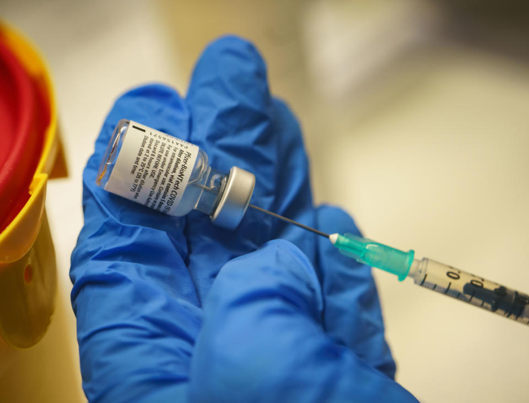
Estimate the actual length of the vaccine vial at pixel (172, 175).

3.4 centimetres

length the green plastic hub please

1.8 centimetres

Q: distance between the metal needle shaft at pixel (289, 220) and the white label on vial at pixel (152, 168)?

3.5 centimetres

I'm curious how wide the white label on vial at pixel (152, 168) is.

2.1 centimetres

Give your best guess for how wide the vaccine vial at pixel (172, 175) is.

1.7 centimetres

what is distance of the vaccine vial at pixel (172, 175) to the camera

14.2 centimetres

